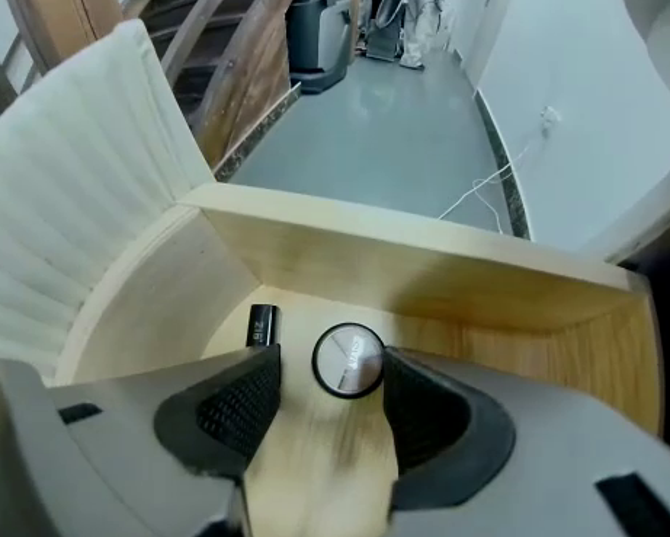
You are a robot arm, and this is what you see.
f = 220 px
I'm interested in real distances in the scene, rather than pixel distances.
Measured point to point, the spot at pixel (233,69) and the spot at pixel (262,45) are 10 inches apart.
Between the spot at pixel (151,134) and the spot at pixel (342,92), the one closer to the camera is the spot at pixel (151,134).
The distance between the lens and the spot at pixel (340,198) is 34 inches.
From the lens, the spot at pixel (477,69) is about 51 inches away.
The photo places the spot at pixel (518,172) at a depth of 32 inches.
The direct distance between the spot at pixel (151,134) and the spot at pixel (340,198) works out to 33 inches.
